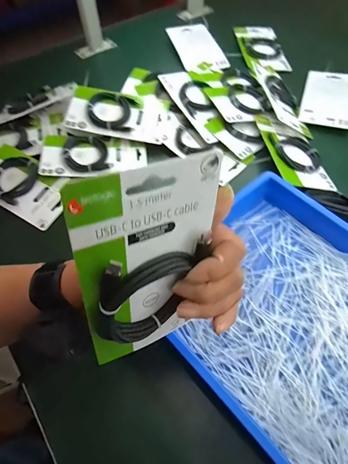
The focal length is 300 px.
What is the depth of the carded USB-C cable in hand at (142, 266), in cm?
21.7
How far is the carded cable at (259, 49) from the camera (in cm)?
72.8
